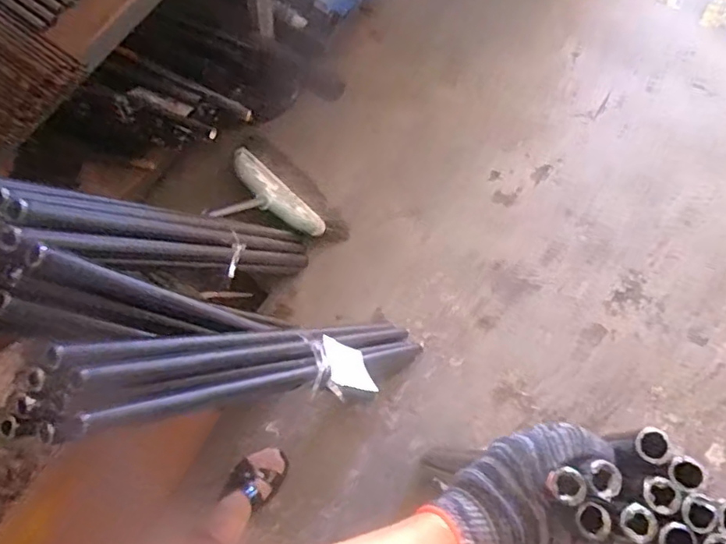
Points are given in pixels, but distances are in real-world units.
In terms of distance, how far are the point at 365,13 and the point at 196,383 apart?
1.009 metres

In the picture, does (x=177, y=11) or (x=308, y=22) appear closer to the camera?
(x=177, y=11)

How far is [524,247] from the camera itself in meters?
1.353

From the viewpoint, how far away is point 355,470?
3.981 ft

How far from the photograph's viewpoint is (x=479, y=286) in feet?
4.333

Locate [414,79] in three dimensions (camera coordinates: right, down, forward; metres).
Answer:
(0.118, -0.448, 1.390)

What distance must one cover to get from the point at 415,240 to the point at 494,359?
30.6cm

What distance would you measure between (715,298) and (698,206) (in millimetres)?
209

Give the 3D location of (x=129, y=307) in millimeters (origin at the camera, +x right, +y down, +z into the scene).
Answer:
(-251, 38, 627)

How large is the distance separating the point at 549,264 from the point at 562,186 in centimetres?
19.0

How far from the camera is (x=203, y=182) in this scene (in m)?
1.368

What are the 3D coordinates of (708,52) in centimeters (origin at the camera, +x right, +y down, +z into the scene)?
(84.8, -54.0, 151.8)

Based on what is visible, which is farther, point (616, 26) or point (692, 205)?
point (616, 26)

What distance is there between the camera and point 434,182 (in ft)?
4.461

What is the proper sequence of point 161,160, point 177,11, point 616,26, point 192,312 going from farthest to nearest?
point 616,26 > point 161,160 > point 177,11 > point 192,312

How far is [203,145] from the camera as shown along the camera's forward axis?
1.315 m

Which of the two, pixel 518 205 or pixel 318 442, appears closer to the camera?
pixel 318 442

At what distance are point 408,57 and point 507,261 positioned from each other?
52.5cm

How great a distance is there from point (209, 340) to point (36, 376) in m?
0.221

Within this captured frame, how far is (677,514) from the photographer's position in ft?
1.328

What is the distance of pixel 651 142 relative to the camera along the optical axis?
1428 millimetres

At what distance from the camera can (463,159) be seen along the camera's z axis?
1.382 metres

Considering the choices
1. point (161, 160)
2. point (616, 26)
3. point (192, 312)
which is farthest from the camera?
point (616, 26)
